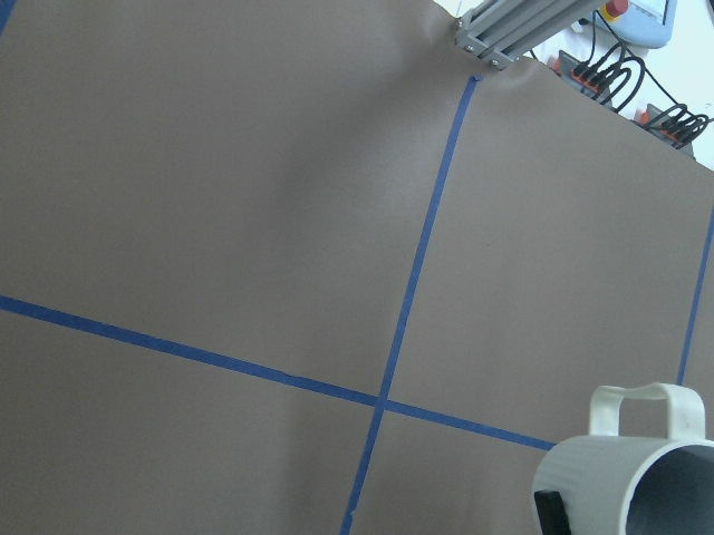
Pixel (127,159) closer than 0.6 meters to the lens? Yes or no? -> Yes
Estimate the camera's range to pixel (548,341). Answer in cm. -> Around 57.5 centimeters
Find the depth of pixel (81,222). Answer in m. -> Around 0.409 meters
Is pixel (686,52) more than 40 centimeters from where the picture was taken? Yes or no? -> Yes
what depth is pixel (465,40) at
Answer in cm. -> Around 52.7 centimeters
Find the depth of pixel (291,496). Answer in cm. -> Around 46.2 centimeters
